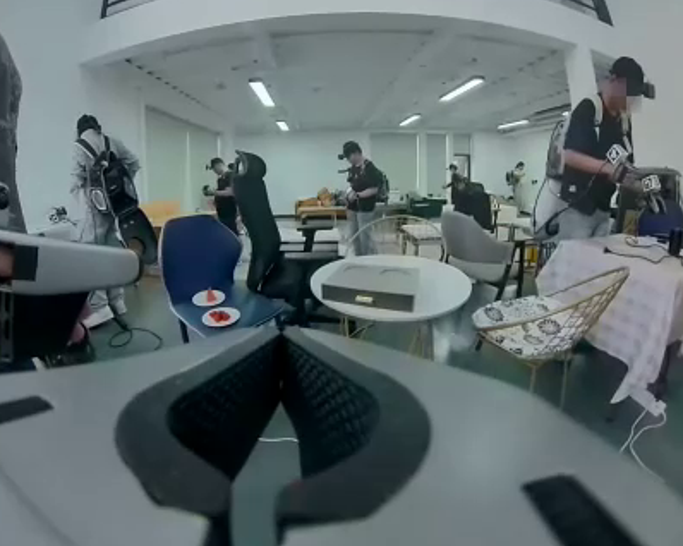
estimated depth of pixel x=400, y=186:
230 in
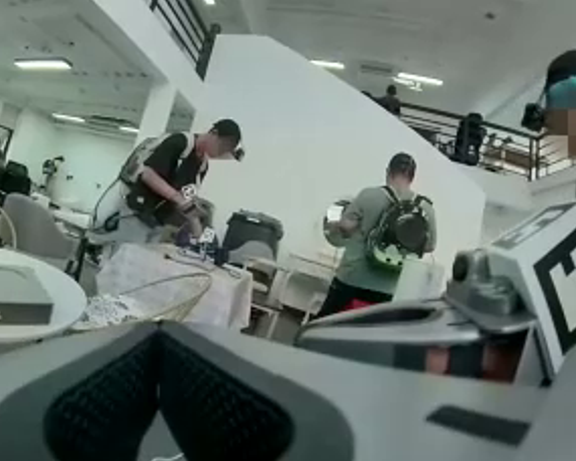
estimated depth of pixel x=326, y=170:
155 in
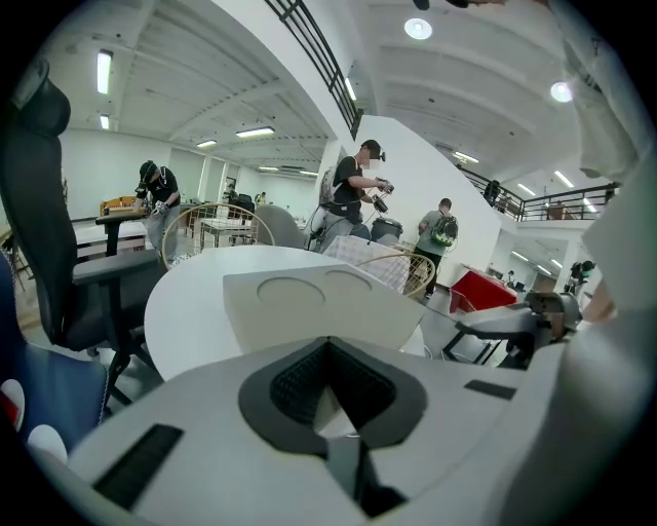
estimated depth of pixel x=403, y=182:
120 in
